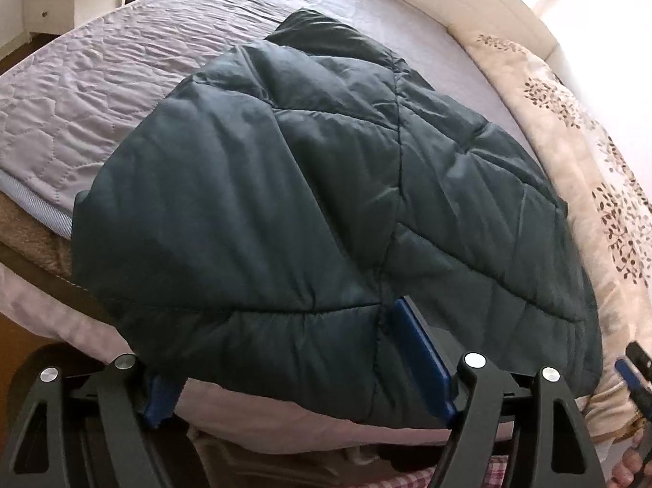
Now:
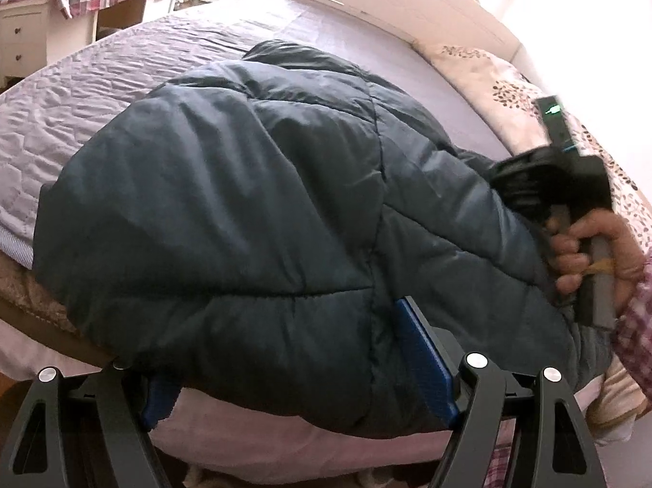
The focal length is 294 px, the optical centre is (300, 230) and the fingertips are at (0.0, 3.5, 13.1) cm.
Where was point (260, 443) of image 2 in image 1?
[264, 408]
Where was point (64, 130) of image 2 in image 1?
[97, 95]
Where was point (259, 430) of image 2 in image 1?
[264, 399]
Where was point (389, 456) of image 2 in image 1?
[379, 433]
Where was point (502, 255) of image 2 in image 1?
[510, 268]
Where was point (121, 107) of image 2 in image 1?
[155, 77]
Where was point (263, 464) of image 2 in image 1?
[263, 430]
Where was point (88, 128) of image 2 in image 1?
[122, 95]
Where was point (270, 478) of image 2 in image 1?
[267, 446]
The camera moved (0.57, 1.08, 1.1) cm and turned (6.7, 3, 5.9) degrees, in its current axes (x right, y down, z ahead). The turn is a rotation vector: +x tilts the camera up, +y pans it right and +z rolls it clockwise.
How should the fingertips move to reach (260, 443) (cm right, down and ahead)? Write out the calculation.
Same point in image 1: (264, 408)
Lens distortion: too large to triangulate
Depth ≈ 13.3 cm
Right of the camera ≈ -2.2 cm
Down from the camera ≈ 12.0 cm
From the fingertips = (right, down, depth) - fingertips = (-2.2, 12.0, 13.3) - (0.0, 3.5, 13.1) = (-2.2, 8.5, 0.2) cm
Between the fingers? no
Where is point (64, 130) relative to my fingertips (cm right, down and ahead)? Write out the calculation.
Same point in image 1: (97, 95)
Lens distortion: significant, but it mostly cancels in the depth
With the camera's turn undone = (97, 95) rotated by (-6.7, -3, -5.9) degrees = (71, 152)
Disparity in y = 152 - 130 = 22 px
Pixels from centre = 152 - 230 = -78 px
Depth = (focal length × move down - pixels from centre × move ahead) / disparity = (294 × 1.08 - (-78) × 1.1) / 22 = (317.52 - (-85.8)) / 22 = 403.32 / 22 = 18.3 cm
Right of the camera ≈ -20.6 cm
Down from the camera ≈ -8.9 cm
From the fingertips = (right, down, depth) - fingertips = (-20.6, -8.9, 18.3) - (0.0, 3.5, 13.1) = (-20.6, -12.4, 5.2) cm
Between the fingers? no
